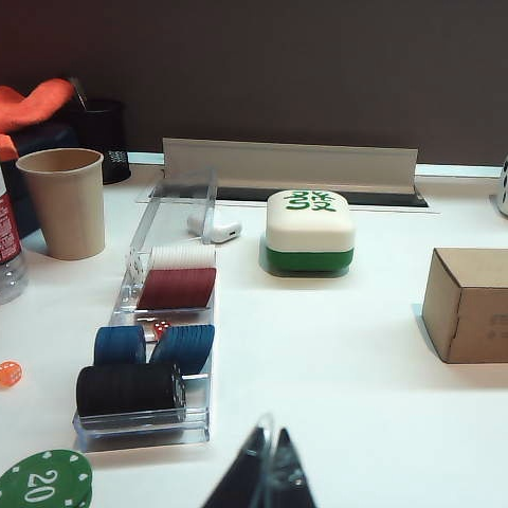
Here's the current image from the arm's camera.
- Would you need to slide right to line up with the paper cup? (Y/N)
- N
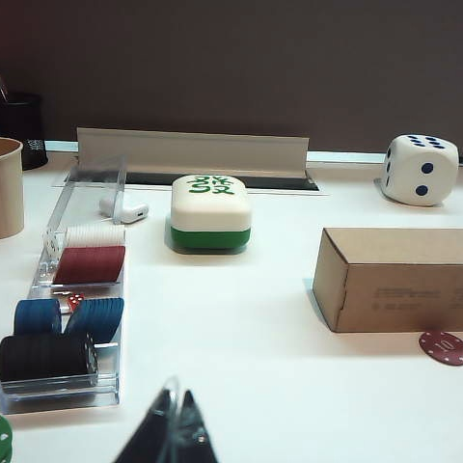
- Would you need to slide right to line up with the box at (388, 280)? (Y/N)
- Y
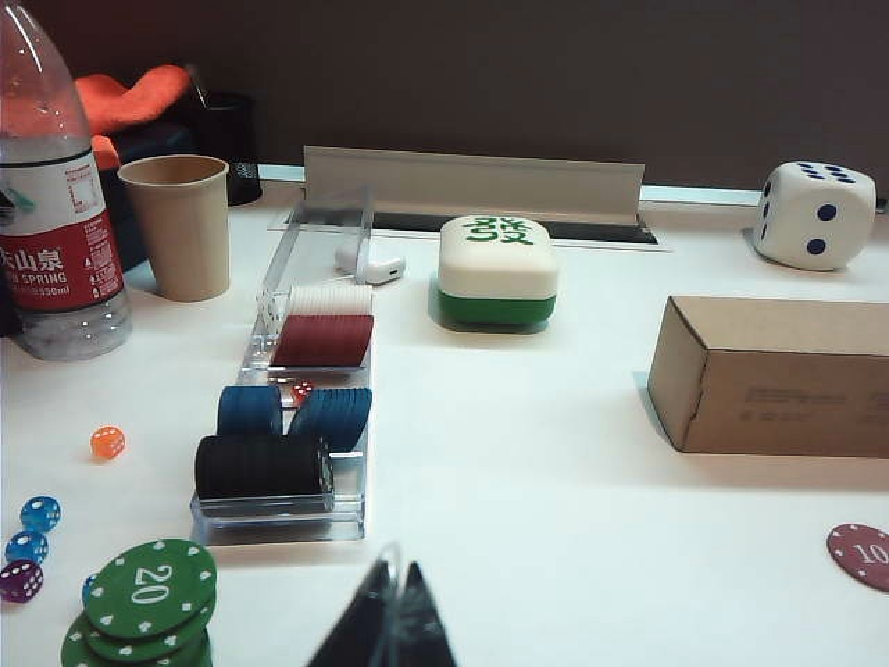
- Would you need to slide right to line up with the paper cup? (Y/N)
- N
